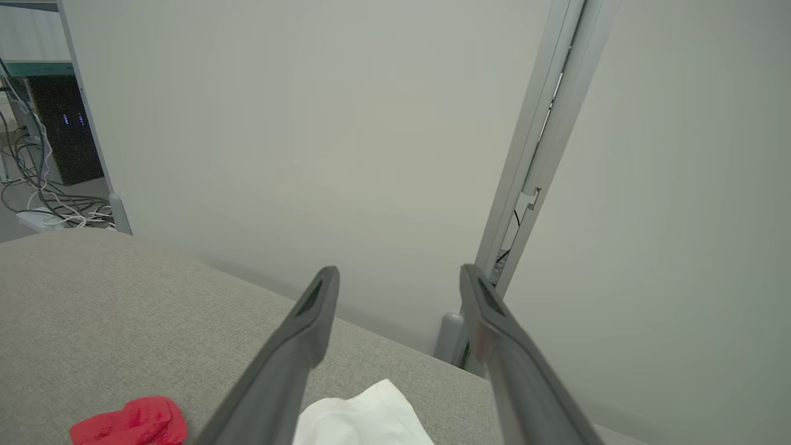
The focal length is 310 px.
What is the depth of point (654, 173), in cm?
35.6
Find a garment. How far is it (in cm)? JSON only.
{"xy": [372, 419], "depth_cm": 25.7}
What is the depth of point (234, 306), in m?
0.358
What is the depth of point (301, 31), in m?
0.454
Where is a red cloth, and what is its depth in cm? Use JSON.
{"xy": [149, 422], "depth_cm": 20.1}
